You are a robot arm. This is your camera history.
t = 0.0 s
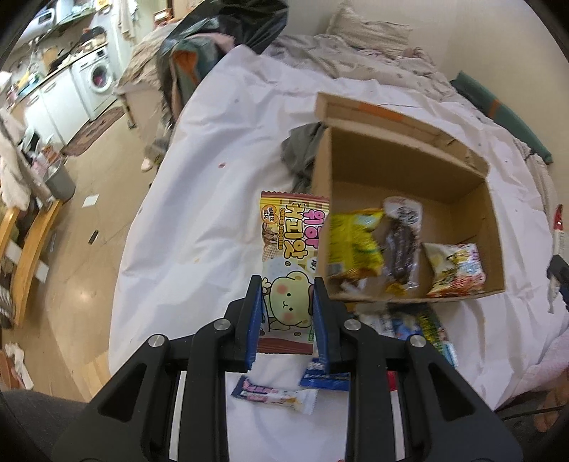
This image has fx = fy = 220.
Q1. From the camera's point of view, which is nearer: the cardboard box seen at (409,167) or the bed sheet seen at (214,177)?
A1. The cardboard box, by the look of it.

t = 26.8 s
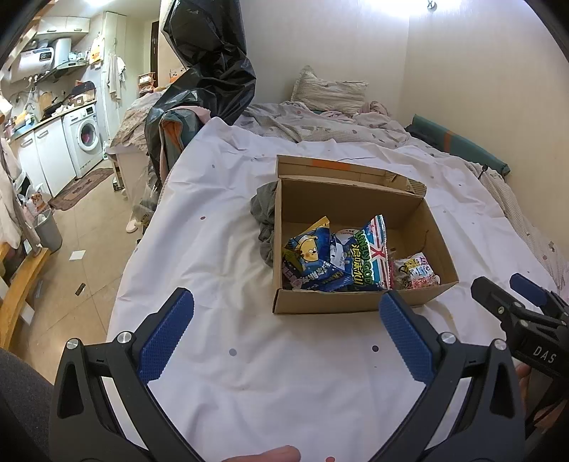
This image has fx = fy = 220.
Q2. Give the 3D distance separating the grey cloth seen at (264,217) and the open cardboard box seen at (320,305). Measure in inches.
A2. It's about 9 inches.

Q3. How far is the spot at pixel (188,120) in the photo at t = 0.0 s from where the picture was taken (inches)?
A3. Approximately 13 inches.

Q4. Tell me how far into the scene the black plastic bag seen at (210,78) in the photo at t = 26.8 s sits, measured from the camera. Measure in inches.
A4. Estimated at 28 inches.

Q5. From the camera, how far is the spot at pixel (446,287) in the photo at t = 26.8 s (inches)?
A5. I'd estimate 10 inches.

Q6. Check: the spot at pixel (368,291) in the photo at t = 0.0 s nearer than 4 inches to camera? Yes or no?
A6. no

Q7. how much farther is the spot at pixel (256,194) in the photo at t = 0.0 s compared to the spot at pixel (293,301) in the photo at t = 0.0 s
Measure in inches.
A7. The gap is 9 inches.

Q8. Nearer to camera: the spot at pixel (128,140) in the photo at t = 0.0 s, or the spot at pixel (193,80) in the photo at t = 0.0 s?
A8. The spot at pixel (193,80) in the photo at t = 0.0 s sits closer.

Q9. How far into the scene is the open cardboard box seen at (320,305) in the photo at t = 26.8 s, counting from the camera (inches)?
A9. I'd say 11 inches.

